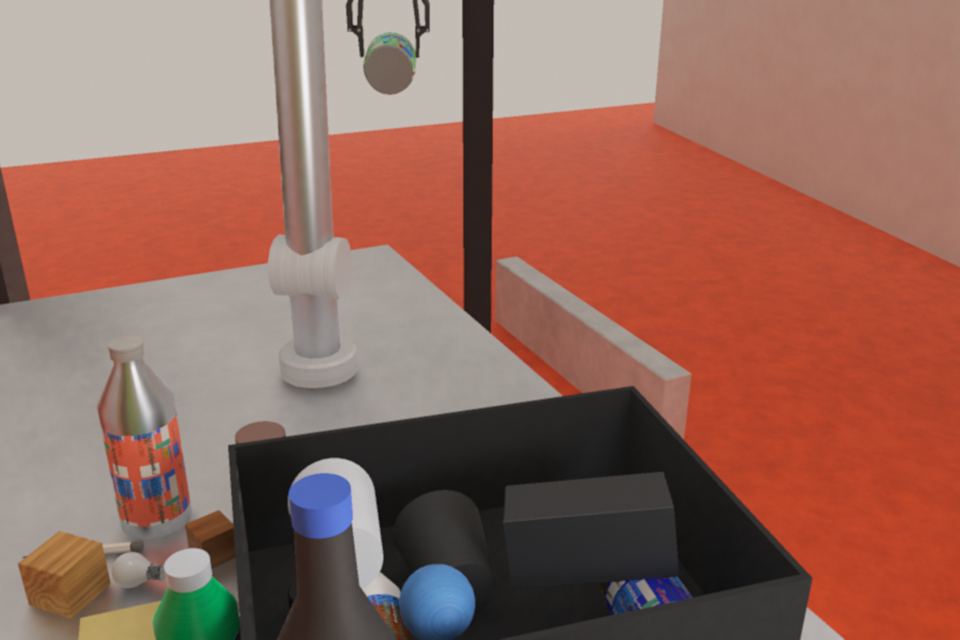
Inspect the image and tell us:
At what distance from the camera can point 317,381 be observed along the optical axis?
3.727 ft

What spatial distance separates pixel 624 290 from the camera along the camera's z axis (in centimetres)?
307.4

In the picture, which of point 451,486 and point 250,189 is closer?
point 451,486

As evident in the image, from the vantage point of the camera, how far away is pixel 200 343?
126.4 centimetres

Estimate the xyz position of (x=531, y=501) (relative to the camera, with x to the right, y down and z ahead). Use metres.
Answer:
(0.042, 0.149, 0.731)

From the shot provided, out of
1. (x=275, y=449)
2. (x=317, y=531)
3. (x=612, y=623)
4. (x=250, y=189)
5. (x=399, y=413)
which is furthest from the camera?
(x=250, y=189)

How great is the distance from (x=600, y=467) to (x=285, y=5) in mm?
610

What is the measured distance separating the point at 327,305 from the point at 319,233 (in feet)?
0.313

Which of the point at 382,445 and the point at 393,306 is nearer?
the point at 382,445

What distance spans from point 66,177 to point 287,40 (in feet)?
12.547

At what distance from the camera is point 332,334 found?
1.146m

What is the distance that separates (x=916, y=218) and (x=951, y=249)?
0.211m

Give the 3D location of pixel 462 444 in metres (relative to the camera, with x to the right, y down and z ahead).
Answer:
(-0.017, 0.121, 0.869)

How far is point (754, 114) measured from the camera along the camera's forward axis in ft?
14.643

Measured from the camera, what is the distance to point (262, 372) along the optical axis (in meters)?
1.186

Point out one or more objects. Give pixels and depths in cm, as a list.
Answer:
- ball [436,603]: 64.1 cm
- box [590,531]: 70.5 cm

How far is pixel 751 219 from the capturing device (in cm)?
379.1

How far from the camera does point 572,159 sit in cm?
470.1
